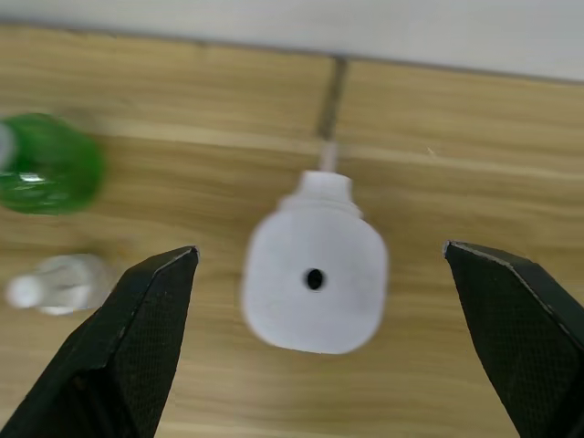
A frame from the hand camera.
the mosquito repellent heater width, estimated:
0.05 metres
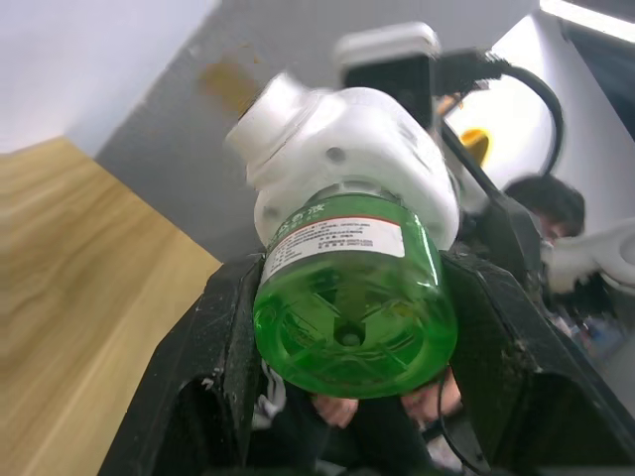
the green translucent liquid bottle width, estimated:
0.04 metres
